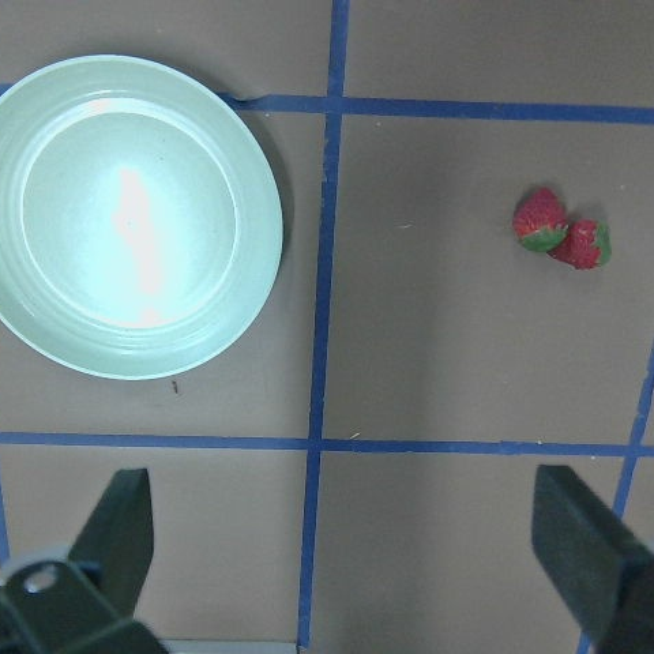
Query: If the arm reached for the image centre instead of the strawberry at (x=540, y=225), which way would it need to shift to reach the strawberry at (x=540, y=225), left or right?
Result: right
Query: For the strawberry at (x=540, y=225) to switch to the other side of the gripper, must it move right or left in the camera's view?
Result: left
